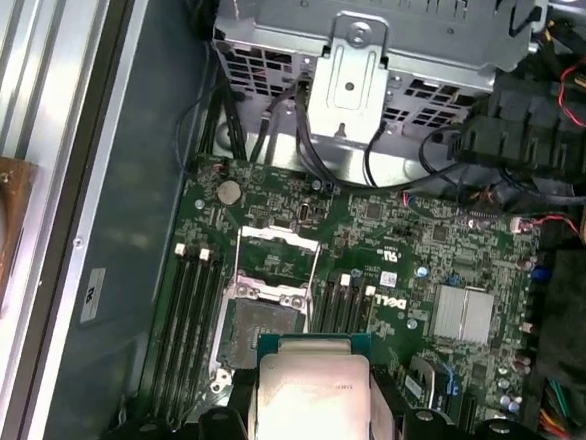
Query: So how far away from us is the green motherboard at (413, 232) in this picture in cm? Just the number.
Result: 34
Query: What's the front-to-back distance from the spot at pixel (159, 436) to the spot at pixel (73, 43), relative to the camera in cm? Just the number.
Result: 27
Query: Kindly provide the distance between the spot at pixel (73, 43) and the green motherboard at (413, 232). I need it in cm. Just the number.
Result: 35
Query: How distant is the spot at pixel (140, 279) from the spot at pixel (1, 434) in cm? Just the number.
Result: 13
Query: Let me know the depth of the spot at pixel (430, 73). I need it in cm. Just the number.
Result: 27
Query: From this vantage point, how far off is the spot at pixel (1, 434) in cm? Just the number.
Result: 18
